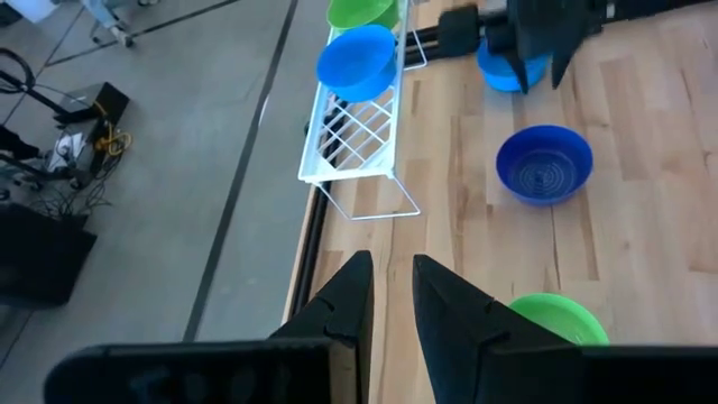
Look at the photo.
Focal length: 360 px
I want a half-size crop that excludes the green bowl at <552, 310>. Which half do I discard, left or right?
right

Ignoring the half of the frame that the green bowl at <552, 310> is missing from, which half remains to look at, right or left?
right

